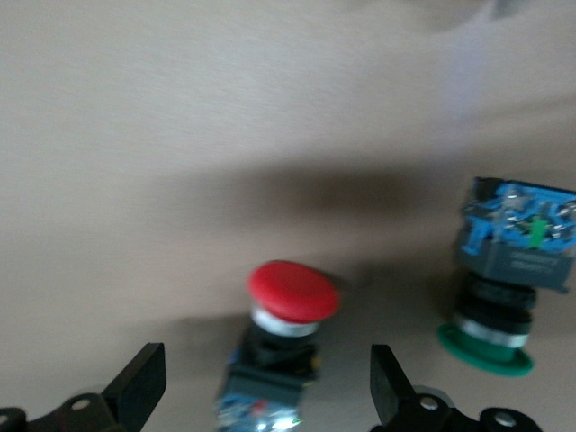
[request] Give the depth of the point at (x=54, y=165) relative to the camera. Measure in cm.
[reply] 16.0 centimeters.
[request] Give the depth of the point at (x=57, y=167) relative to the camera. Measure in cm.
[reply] 16.1 centimeters.
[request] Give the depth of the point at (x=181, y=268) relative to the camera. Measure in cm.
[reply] 17.1 centimeters.
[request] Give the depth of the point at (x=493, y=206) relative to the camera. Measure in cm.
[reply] 14.8 centimeters.
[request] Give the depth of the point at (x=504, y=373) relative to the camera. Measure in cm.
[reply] 14.6 centimeters.
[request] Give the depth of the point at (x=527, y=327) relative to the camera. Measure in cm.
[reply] 14.6 centimeters.
